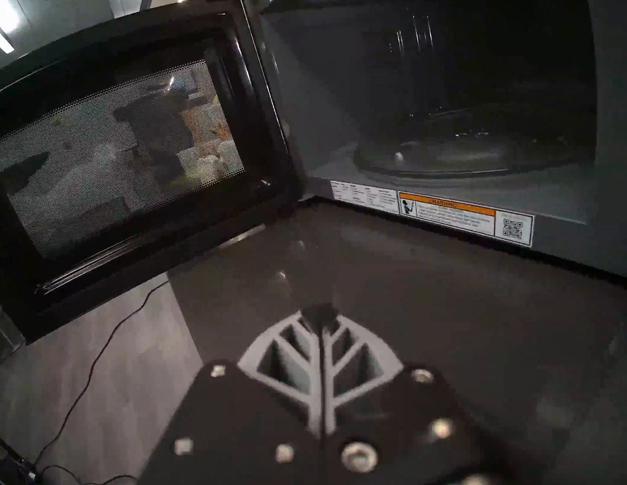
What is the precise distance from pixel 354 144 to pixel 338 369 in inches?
17.47

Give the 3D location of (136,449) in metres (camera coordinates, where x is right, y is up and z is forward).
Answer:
(-0.741, -0.869, 1.044)

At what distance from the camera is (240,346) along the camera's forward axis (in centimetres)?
22.9

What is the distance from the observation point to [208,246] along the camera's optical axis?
15.14 inches

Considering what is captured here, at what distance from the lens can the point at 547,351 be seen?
0.491 ft

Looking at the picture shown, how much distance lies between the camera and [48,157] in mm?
272

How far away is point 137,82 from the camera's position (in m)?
0.298

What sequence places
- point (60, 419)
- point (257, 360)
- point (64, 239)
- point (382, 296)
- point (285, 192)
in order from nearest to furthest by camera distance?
point (257, 360) → point (382, 296) → point (64, 239) → point (285, 192) → point (60, 419)

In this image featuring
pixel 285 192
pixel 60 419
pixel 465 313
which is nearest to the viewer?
pixel 465 313

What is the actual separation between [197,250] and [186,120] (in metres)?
0.166

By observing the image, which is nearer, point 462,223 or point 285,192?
point 462,223

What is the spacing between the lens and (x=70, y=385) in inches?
58.02

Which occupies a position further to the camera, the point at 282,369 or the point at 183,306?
the point at 183,306

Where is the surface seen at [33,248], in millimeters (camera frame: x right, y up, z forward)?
(-323, -8, 283)

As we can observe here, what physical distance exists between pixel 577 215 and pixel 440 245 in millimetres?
118

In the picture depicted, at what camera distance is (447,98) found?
517 mm

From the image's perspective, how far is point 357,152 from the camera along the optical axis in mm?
417

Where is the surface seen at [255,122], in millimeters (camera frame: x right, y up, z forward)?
(-79, 162, 379)

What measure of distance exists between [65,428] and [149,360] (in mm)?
581

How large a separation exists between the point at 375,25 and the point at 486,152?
31.1 centimetres

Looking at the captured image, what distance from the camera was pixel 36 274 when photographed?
0.947 ft

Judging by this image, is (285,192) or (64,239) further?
(285,192)

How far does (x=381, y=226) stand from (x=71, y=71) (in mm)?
385
